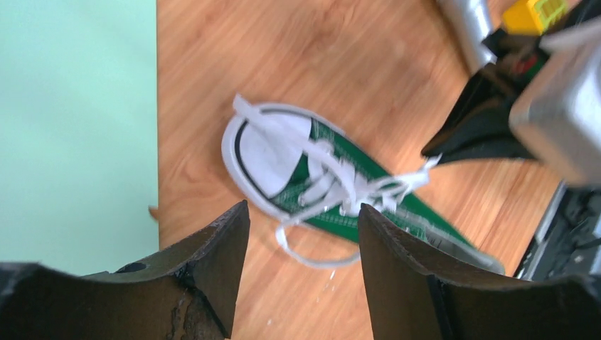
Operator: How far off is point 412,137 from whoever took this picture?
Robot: about 32.7 centimeters
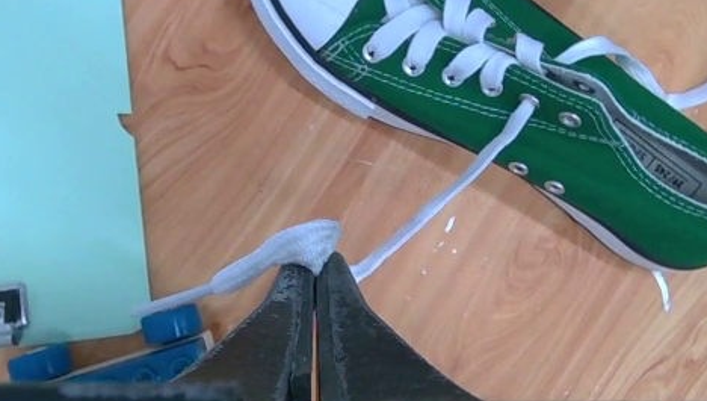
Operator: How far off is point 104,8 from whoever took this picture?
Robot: about 31.7 centimeters
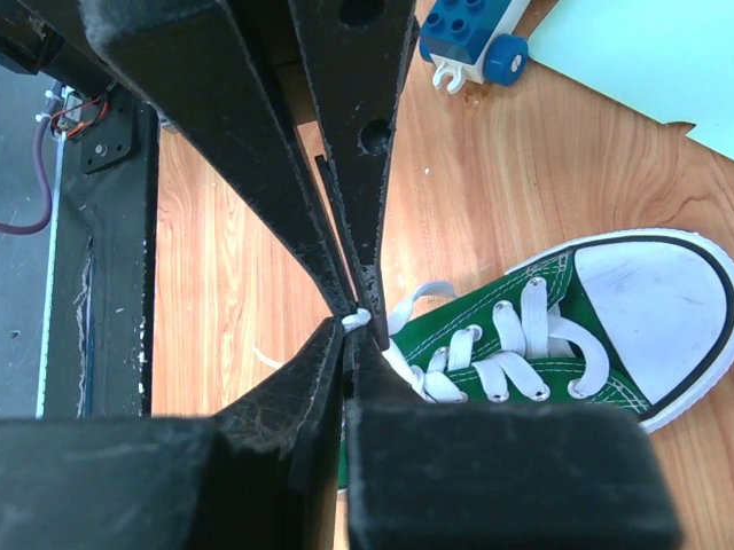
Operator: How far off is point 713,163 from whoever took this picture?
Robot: about 23.8 centimeters
